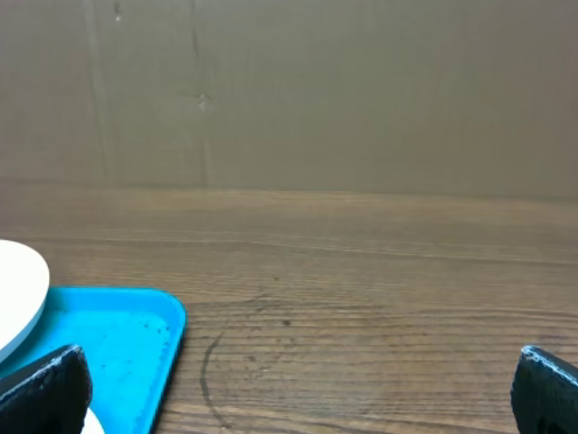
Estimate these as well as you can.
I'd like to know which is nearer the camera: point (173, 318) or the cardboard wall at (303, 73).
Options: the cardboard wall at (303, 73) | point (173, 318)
point (173, 318)
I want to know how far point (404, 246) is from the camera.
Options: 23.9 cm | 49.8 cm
49.8 cm
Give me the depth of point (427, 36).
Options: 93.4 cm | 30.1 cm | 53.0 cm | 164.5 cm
53.0 cm
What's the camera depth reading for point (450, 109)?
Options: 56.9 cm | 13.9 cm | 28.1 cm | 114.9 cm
56.9 cm
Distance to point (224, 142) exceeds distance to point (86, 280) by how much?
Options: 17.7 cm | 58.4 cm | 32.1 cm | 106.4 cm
17.7 cm
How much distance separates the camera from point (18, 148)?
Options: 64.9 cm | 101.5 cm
64.9 cm
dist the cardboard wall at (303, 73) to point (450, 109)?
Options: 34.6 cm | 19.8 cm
19.8 cm
